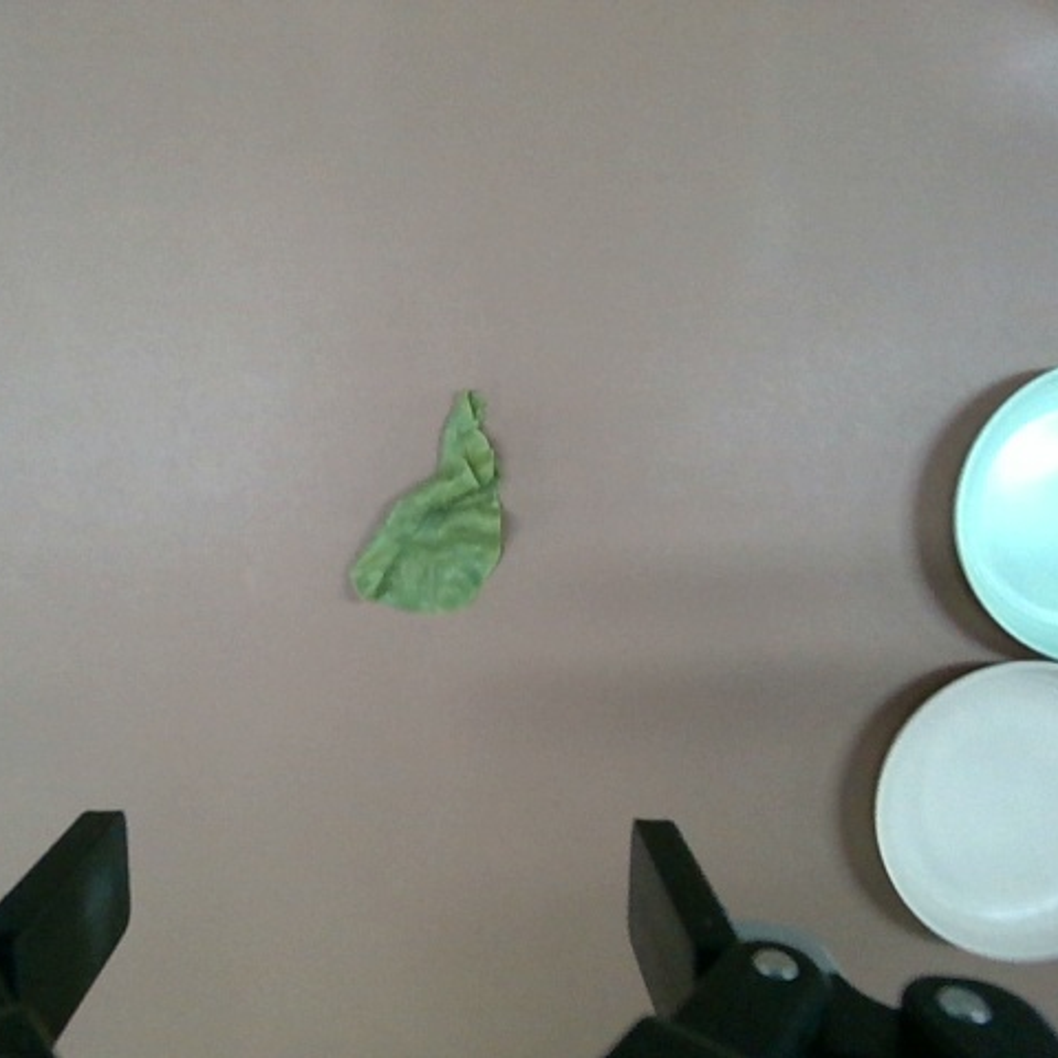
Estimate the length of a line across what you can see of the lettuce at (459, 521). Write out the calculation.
True span ≈ 7.0 cm
Edges: (410, 491), (502, 549)
Span in pixels = √((502 − 410)² + (549 − 491)²) = 109 px
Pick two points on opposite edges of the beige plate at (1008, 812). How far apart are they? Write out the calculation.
True span ≈ 19.8 cm
Edges: (1002, 664), (1002, 959)
Span in pixels = 959 − 664 = 295 px
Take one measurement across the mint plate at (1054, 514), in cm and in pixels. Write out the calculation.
True span ≈ 17.9 cm
Edges: (1042, 375), (1042, 653)
Span in pixels = 653 − 375 = 278 px
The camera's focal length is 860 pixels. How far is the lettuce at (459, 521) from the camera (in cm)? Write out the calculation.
Depth = focal length × true span / span in pixels = 860 × 7.0 / 109 = 55.2 cm
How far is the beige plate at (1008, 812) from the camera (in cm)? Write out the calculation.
Depth = focal length × true span / span in pixels = 860 × 19.8 / 295 = 57.7 cm
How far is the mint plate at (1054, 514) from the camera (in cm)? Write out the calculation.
Depth = focal length × true span / span in pixels = 860 × 17.9 / 278 = 55.4 cm
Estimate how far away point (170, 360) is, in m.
0.56
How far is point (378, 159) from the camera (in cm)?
55.1
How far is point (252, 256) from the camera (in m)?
0.55
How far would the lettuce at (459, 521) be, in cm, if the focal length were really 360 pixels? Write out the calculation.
Depth = focal length × true span / span in pixels = 360 × 7.0 / 109 = 23.1 cm
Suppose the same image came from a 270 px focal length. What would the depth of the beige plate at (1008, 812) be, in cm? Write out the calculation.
Depth = focal length × true span / span in pixels = 270 × 19.8 / 295 = 18.1 cm
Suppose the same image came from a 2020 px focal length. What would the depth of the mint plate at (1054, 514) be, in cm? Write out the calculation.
Depth = focal length × true span / span in pixels = 2020 × 17.9 / 278 = 130.1 cm
